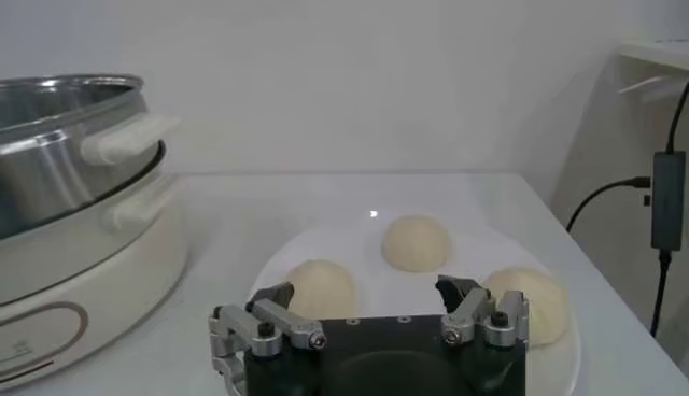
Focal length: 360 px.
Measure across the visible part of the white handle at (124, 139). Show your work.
Physical span ≈ 9.1 cm
Edge pixels: (84, 157), (177, 118)
Apparent span = √((177 − 84)² + (157 − 118)²) = 101 px
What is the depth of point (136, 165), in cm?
33.8
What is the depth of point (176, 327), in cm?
36.1
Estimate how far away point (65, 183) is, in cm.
28.1
